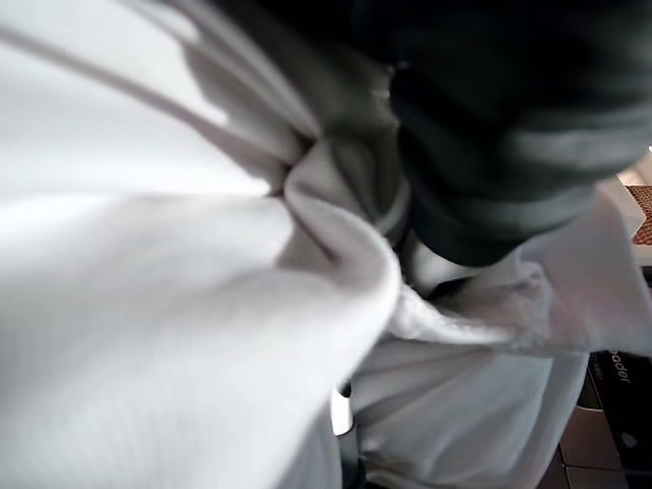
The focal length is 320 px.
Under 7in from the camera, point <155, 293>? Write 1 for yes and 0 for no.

1

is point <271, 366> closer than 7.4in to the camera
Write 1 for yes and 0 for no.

1

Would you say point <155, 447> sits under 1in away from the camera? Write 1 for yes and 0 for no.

0

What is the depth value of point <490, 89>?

Close to 2.4in.

